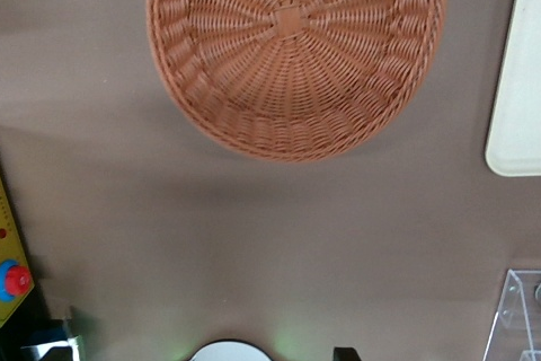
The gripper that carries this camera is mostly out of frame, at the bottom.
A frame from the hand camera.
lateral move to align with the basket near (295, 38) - 75 mm right
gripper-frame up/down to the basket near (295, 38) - 188 mm up
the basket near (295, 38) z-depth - 476 mm
